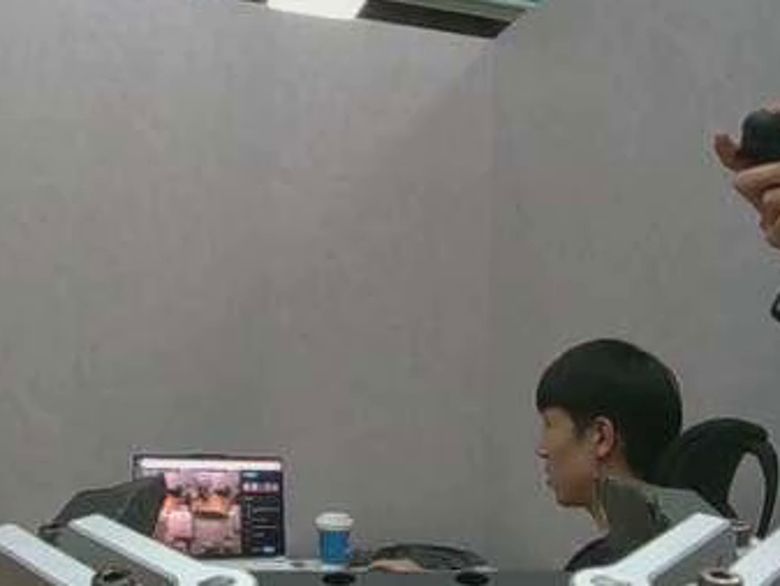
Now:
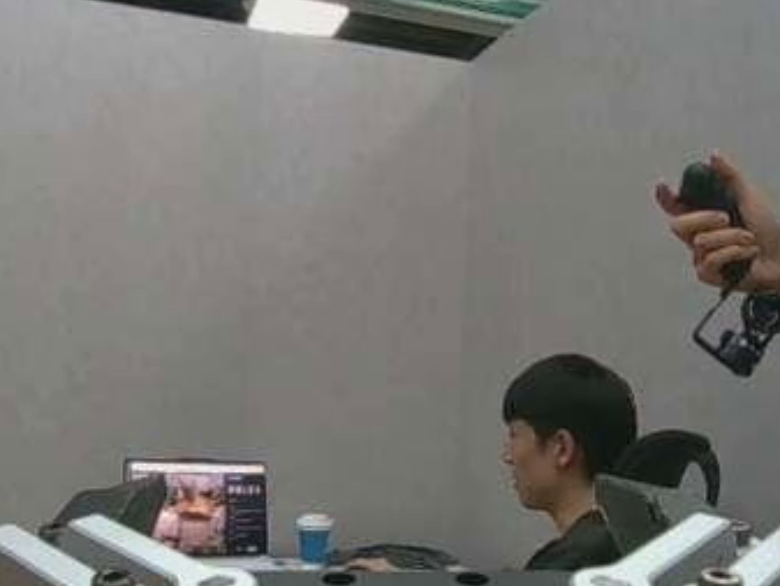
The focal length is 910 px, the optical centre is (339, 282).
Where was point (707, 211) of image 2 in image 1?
[776, 164]
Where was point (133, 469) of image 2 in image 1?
[143, 466]
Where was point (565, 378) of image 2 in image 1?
[604, 364]
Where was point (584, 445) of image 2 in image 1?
[624, 435]
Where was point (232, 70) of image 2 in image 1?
[244, 50]
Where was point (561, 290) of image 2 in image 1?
[593, 274]
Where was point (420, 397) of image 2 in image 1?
[444, 389]
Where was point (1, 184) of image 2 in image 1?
[4, 169]
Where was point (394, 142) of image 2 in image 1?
[414, 123]
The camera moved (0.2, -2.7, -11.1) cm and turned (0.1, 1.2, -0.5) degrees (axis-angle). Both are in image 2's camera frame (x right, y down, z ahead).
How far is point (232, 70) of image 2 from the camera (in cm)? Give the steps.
Same point in image 1: (244, 50)
Lens distortion: small
Corrected for the turn = (244, 50) rotated by (-0.1, -1.2, 0.5) degrees = (227, 50)
Shift in y = 50 - 70 = -20 px
Pixels from centre = 50 - 282 = -232 px
Depth = (focal length * move down - pixels from centre * move ahead) / shift = (910 * (-2.7) - (-232) * (-11.1)) / (-20) = (-2457 - 2575.2) / (-20) = -5032.2 / (-20) = 251.6 cm
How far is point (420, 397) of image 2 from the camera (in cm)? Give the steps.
Same point in image 1: (444, 389)
Lens distortion: small
Corrected for the turn = (444, 389) rotated by (-0.1, -1.2, 0.5) degrees = (424, 391)
Shift in y = 391 - 397 = -6 px, too small to triangulate
Depth ≈ 257.6 cm
